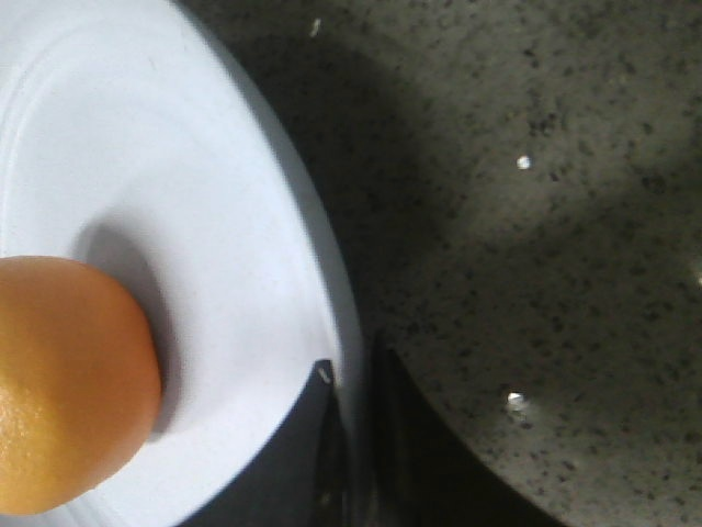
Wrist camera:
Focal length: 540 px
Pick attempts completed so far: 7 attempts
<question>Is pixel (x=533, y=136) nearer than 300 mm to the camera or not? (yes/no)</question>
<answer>Yes</answer>
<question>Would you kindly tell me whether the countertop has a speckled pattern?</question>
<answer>Yes, it does.</answer>
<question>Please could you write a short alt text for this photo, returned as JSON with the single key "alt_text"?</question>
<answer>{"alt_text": "A round orange object on a white plate, resting on a dark speckled surface, with dark gripper tips at the bottom edge."}</answer>
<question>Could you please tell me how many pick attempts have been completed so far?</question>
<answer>So far, 7 pick attempts have been completed.</answer>
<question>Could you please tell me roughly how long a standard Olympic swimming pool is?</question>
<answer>A standard Olympic swimming pool is 50 metres long.</answer>
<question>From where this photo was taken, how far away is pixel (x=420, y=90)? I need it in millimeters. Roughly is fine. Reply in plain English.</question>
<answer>The camera sees pixel (x=420, y=90) at a depth of 144 mm.</answer>
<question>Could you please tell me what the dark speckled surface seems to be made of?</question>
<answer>Stone, perhaps granite</answer>
